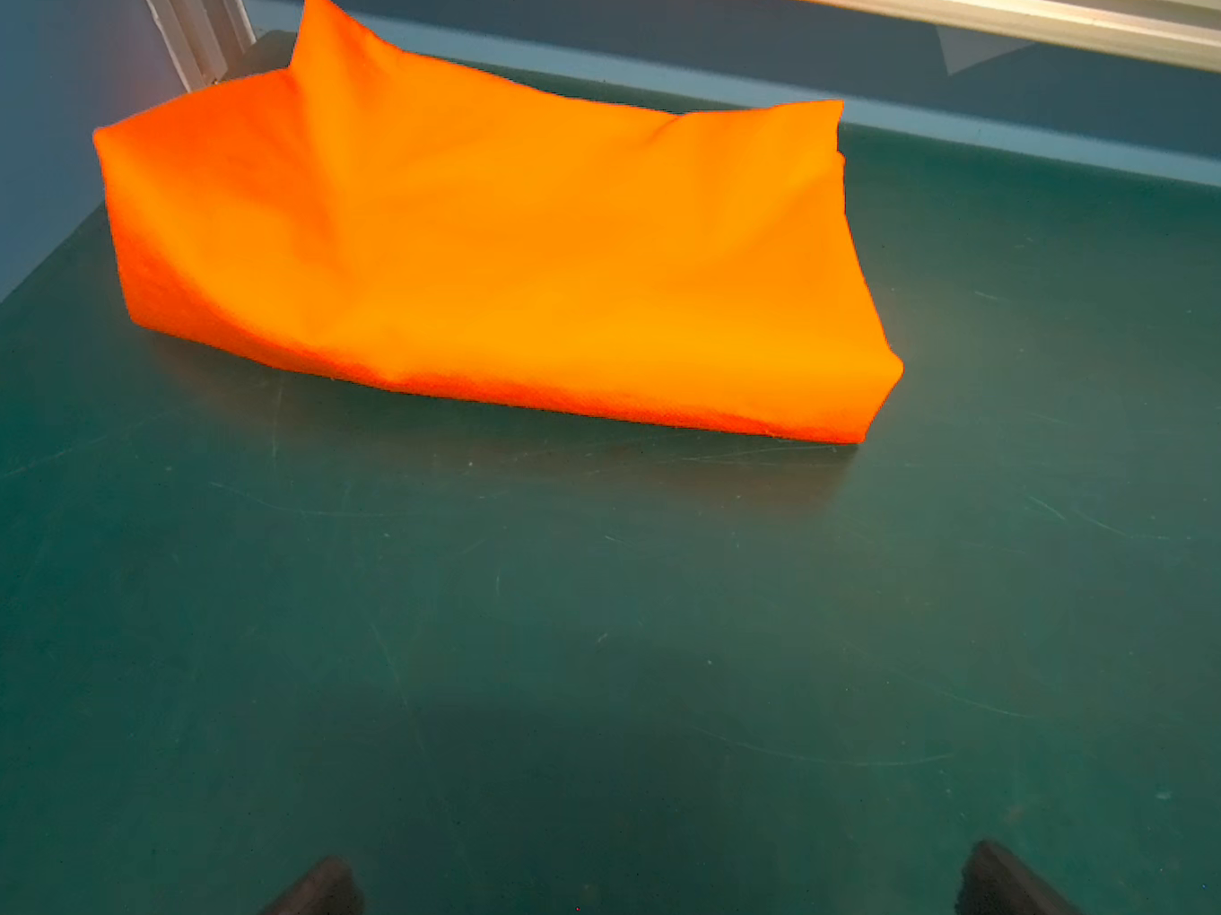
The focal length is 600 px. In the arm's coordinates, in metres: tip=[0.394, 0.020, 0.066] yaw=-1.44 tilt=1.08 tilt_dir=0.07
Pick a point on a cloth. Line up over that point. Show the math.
Cloth: at (382, 218)
Going straight down, the gripper lands at: (624, 891)
Gap right in the picture ≈ -0.093 m
Gap up in the picture ≈ 0.197 m
Picture right, in the arm's axes = (cos(yaw), sin(yaw)) = (cos(-1.44), sin(-1.44)) = (0.130, -0.991)
Picture up, in the arm's axes = (-sin(yaw), cos(yaw)) = (0.991, 0.130)
Move = gap right × picture right + gap up × picture up = -0.093 × (0.130, -0.991) + 0.197 × (0.991, 0.130) = (0.183, 0.118) m
New position = tip + move = (0.394, 0.020) + (0.183, 0.118) = (0.577, 0.138) m
Distance to move = √(0.183² + 0.118²) = 0.218 m
Lined up already (within 0.02 m)? 0.218 ≥ 0.02, so no
